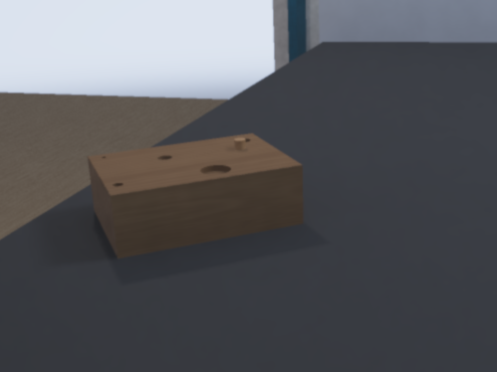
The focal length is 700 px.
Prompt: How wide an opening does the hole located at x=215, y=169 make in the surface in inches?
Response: 1.3

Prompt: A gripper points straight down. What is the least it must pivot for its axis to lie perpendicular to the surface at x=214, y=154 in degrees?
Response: 0

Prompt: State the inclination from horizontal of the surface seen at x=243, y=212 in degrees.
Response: 90

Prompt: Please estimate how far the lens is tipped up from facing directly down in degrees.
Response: 71

